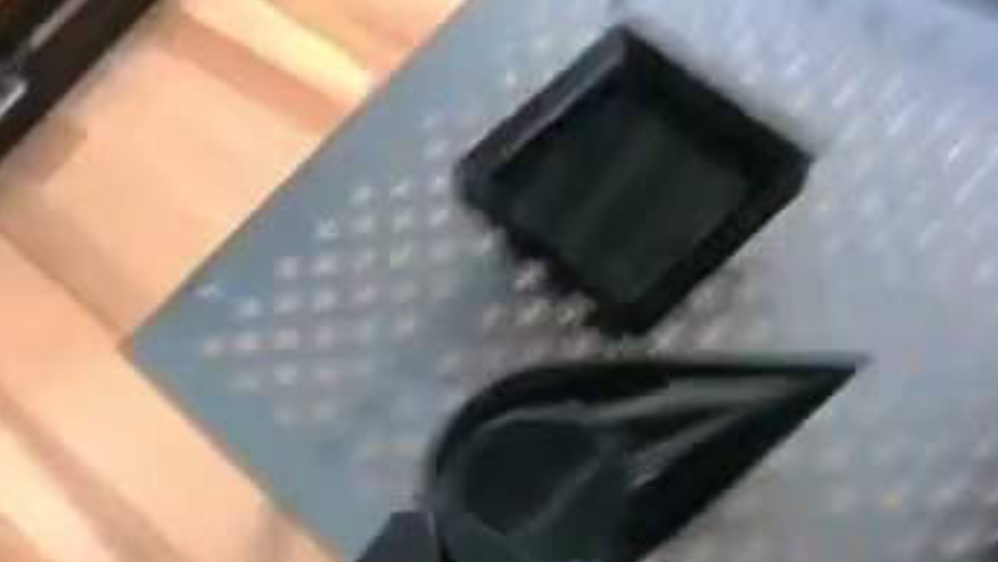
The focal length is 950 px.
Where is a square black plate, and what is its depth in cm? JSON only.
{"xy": [629, 176], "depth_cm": 24.1}
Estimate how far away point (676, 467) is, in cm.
21.5
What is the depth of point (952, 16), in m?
0.257
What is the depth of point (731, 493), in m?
0.225
